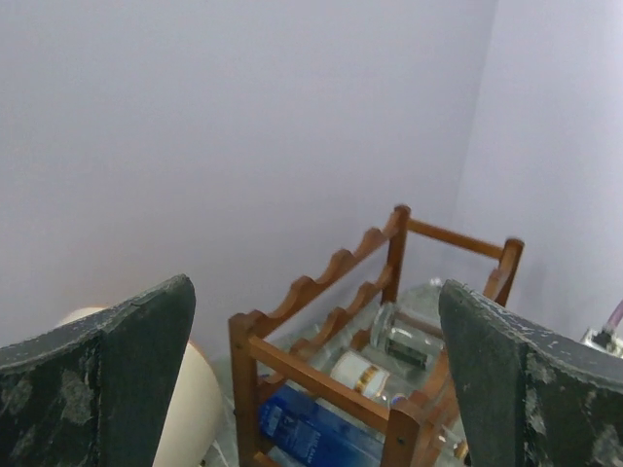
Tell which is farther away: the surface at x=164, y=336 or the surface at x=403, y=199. surface at x=403, y=199
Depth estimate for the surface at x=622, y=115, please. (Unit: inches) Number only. 25.4
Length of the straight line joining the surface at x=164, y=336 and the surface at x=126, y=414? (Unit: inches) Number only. 1.0
